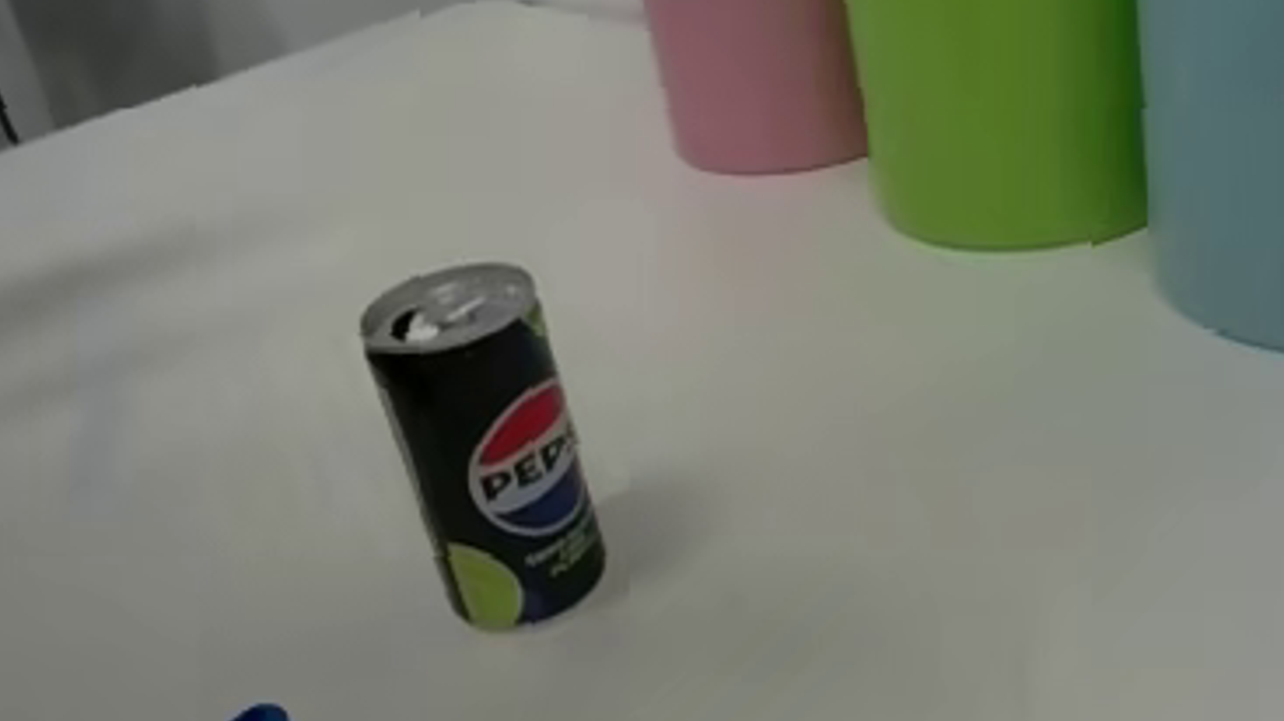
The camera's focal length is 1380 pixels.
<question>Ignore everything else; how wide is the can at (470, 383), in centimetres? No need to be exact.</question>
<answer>5</answer>
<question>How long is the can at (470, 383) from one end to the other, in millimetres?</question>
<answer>112</answer>
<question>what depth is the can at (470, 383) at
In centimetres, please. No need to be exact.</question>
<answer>39</answer>
